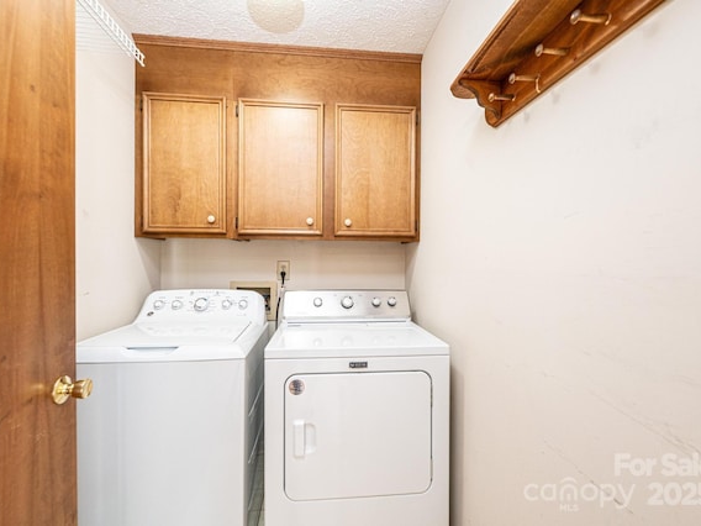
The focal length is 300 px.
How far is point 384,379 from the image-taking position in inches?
47.2

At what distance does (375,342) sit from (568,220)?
0.84 metres

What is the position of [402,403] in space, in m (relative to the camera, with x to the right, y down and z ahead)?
(0.21, 0.57, 1.21)

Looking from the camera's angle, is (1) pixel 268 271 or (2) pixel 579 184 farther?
(1) pixel 268 271

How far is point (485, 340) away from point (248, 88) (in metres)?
1.76

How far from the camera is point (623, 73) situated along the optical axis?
1.97 feet

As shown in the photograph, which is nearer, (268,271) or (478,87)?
(478,87)

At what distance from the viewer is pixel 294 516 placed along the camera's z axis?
116 cm

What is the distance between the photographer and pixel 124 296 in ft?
5.03

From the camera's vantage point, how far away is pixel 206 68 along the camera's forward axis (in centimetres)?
164

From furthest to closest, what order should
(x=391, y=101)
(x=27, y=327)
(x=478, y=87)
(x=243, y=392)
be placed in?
(x=391, y=101) > (x=243, y=392) > (x=478, y=87) > (x=27, y=327)

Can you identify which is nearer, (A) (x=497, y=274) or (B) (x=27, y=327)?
(B) (x=27, y=327)

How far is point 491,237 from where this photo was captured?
106 centimetres

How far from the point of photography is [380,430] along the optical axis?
3.93ft

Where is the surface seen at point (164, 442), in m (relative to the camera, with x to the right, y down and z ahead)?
(-0.69, 0.67, 1.08)

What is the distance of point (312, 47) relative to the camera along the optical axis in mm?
1681

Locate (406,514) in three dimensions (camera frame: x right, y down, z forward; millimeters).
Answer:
(230, 1030, 1213)

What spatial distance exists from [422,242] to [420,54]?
1.11m

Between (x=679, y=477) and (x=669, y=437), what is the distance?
6cm

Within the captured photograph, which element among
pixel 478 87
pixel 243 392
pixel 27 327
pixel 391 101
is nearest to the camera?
pixel 27 327

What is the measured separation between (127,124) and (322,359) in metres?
1.58

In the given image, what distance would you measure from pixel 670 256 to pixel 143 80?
87.9 inches

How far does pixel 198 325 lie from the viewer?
5.07ft
